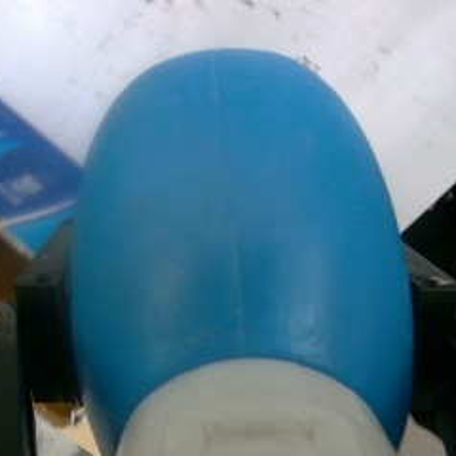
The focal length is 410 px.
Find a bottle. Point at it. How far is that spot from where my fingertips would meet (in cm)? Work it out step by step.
Where the fingertips would meet: pixel (212, 255), depth ~ 11.4 cm
Bottle: pixel (238, 228), depth ~ 6.9 cm
Ahead = object depth - fingertip depth = 6.9 - 11.4 = -4.5 cm
Right of the fingertips ~ 0.1 cm
Down from the fingertips ~ -0.7 cm
Distance = sqrt(ahead**2 + right**2 + down**2) = sqrt((-4.5)**2 + 0.1**2 + (-0.7)**2) = 4.6 cm
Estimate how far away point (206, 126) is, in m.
0.08
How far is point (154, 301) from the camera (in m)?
0.07
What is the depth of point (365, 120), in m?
0.34
